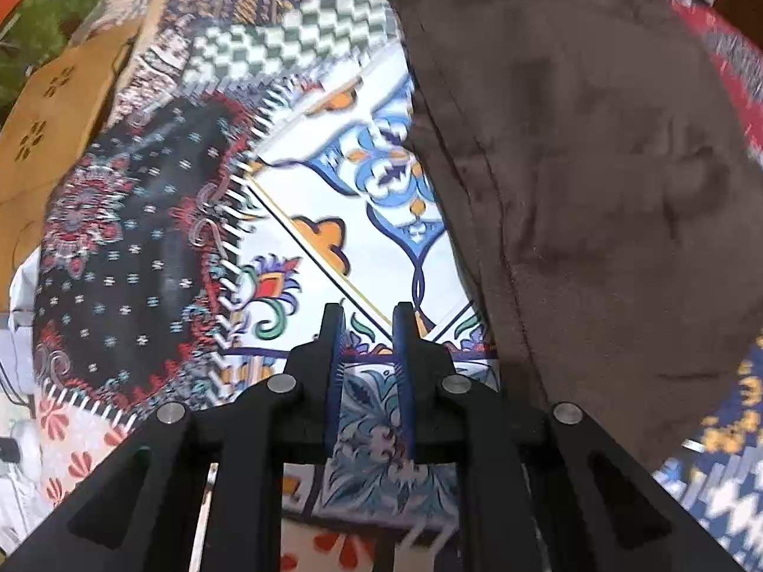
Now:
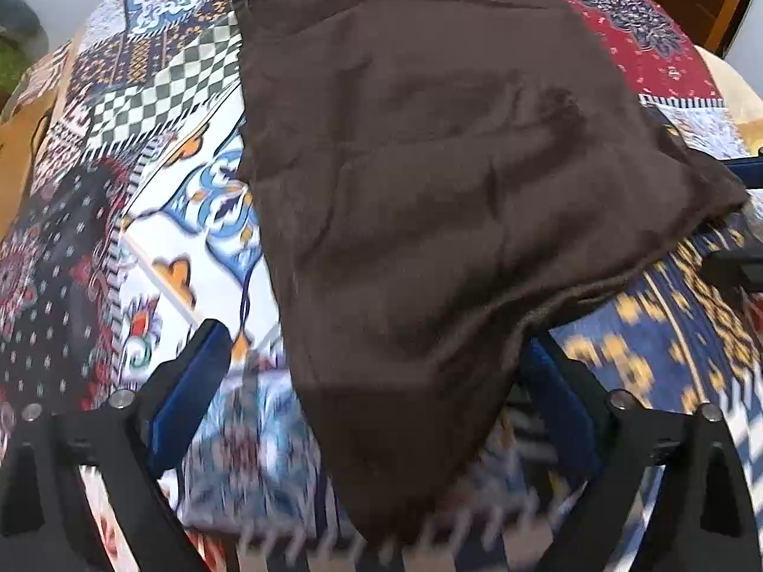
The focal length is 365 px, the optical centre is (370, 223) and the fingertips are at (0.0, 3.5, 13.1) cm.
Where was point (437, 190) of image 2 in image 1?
[628, 205]
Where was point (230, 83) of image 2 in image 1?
[380, 43]
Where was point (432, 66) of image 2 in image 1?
[604, 78]
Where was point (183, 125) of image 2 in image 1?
[325, 75]
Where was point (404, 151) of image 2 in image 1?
[598, 159]
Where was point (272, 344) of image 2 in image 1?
[457, 330]
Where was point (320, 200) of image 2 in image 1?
[522, 191]
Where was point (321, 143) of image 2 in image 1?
[511, 132]
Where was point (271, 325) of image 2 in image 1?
[458, 310]
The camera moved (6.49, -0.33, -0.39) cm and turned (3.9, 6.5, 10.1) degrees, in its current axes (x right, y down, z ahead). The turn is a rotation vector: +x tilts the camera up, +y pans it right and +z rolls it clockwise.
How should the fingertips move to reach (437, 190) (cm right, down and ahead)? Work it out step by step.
Same point in image 1: (628, 205)
Lens distortion: too large to triangulate
Depth by eye ≈ 14.1 cm
Right of the camera = (x − centre x) × depth / focal length = (437 − 370) × 14.1 / 365 = 2.6 cm
Down from the camera = (y − centre y) × depth / focal length = (190 − 223) × 14.1 / 365 = -1.3 cm
From the fingertips = (right, down, depth) − fingertips = (2.6, -1.3, 14.1) − (0.0, 3.5, 13.1) = (2.6, -4.8, 1.0) cm
Would closing now pinch that exact spot? no
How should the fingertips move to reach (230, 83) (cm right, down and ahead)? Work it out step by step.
Same point in image 1: (380, 43)
Lens distortion: too large to triangulate
Depth by eye ≈ 24.7 cm
Right of the camera ≈ -10.6 cm
Down from the camera ≈ -10.6 cm
From the fingertips = (right, down, depth) − fingertips = (-10.6, -10.6, 24.7) − (0.0, 3.5, 13.1) = (-10.6, -14.1, 11.6) cm
Would closing now pinch that exact spot? no
